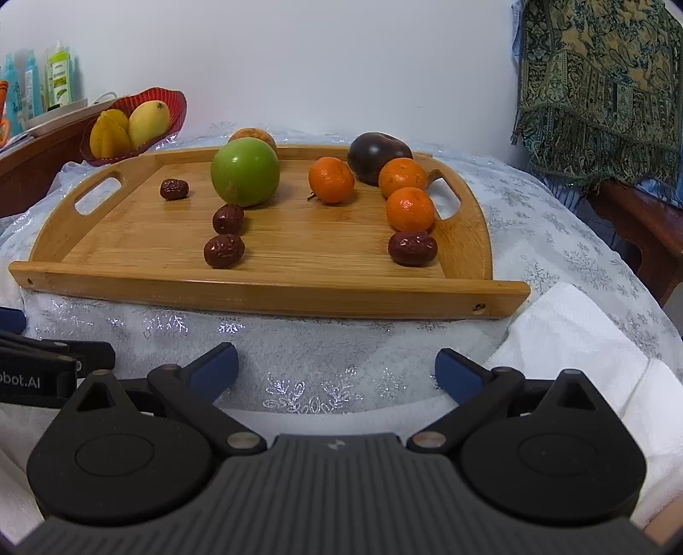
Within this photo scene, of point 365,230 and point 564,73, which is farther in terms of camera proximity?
point 564,73

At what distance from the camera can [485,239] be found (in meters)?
0.19

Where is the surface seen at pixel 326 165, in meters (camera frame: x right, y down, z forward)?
(-0.010, -0.087, 0.250)

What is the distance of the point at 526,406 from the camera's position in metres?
0.08

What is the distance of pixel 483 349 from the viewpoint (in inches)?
6.19

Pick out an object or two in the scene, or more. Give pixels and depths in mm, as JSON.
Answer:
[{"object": "snowflake cloth", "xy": [325, 346], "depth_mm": 160}, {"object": "dark purple fruit", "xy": [376, 156], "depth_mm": 282}, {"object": "wooden tray", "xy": [273, 295], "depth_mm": 159}, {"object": "green apple", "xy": [244, 172], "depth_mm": 229}]

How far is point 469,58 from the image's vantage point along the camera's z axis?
53.7cm

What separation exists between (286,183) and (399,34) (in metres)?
0.50

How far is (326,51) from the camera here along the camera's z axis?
1.819ft

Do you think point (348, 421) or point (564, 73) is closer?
point (348, 421)

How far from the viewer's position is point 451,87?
584 millimetres

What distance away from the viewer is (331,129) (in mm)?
661

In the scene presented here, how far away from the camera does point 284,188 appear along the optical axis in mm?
289

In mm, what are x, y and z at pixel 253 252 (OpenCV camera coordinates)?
(-56, -14, 207)

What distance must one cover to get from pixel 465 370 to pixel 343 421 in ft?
0.20

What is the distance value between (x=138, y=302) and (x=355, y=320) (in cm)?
13.1

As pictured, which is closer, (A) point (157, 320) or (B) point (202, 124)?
(A) point (157, 320)

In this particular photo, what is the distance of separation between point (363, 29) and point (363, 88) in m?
0.14
